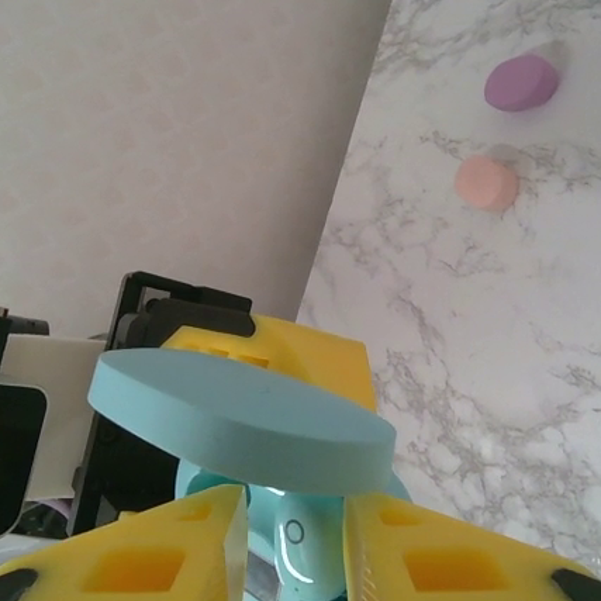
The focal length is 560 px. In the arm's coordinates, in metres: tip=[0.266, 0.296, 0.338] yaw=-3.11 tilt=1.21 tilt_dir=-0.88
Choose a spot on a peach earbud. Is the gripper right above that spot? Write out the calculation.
Peach earbud: pixel (489, 183)
Where the gripper would land: (312, 511)
Error right in the image ≈ -0.169 m (measured in the arm's xy plane; from this camera angle, the point appears right of the landing spot)
Error up in the image ≈ 0.263 m
Image right, in the arm's axes = (cos(yaw), sin(yaw)) = (cos(-3.11), sin(-3.11)) = (-1.000, -0.032)
Image up, in the arm's axes = (-sin(yaw), cos(yaw)) = (0.032, -1.000)
Move = error right · image right + error up · image up = -0.169 · (-1.000, -0.032) + 0.263 · (0.032, -1.000) = (0.177, -0.258) m
Goal = tip + move = (0.266, 0.296) + (0.177, -0.258) = (0.443, 0.038) m
Length of the move = √(0.177² + (-0.258)²) = 0.313 m
Lined up (within 0.02 m)? 0.313 ≥ 0.02, so no
